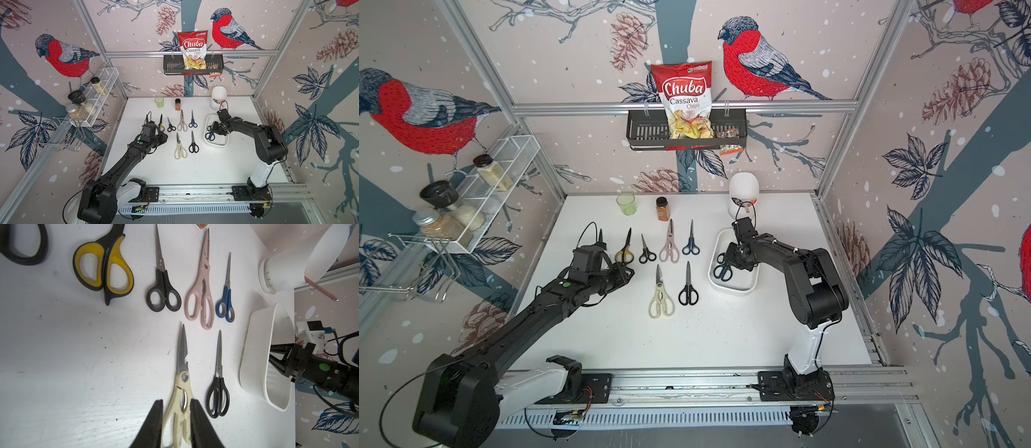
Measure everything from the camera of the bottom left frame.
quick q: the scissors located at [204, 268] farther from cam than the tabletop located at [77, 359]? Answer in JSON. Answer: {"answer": true}
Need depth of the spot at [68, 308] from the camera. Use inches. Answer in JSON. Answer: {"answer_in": 6}
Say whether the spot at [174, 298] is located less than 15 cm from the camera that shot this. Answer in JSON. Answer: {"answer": false}
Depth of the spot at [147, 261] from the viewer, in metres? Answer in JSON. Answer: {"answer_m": 0.20}
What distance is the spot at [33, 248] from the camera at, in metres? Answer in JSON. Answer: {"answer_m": 0.13}
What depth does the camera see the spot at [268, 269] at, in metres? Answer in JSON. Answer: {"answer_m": 0.39}
